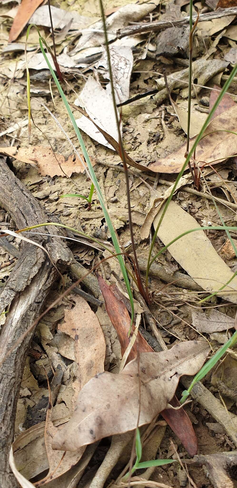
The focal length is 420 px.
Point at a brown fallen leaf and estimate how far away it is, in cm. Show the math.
Position in the image: (84, 372)
Edges: (48, 481), (90, 307)
Apparent span = sqrt((90 - 48)^2 + (481 - 307)^2) = 179 px
Real span: about 11.5 cm
Distance from the camera = focal length * real span / apparent span = 420 * 11.5 / 179 = 27.0 cm
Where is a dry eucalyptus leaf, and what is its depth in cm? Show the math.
Position in the image: (123, 394)
Edges: (52, 444), (206, 343)
Apparent span = sqrt((206 - 52)^2 + (444 - 343)^2) = 184 px
Real span: about 10.1 cm
Distance from the camera = focal length * real span / apparent span = 420 * 10.1 / 184 = 23.1 cm
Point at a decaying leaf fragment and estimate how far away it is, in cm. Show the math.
Position in the image: (123, 330)
Edges: (98, 277), (196, 453)
Apparent span = sqrt((196 - 98)^2 + (453 - 277)^2) = 201 px
Real span: about 12.7 cm
Distance from the camera = focal length * real span / apparent span = 420 * 12.7 / 201 = 26.5 cm
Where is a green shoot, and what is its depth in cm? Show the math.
Position in the image: (90, 168)
Edges: (31, 24), (131, 321)
Apparent span = sqrt((131 - 31)^2 + (321 - 24)^2) = 313 px
Real span: about 20.6 cm
Distance from the camera = focal length * real span / apparent span = 420 * 20.6 / 313 = 27.6 cm
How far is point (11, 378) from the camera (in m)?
0.250
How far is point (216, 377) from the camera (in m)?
0.264
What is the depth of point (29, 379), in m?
0.279
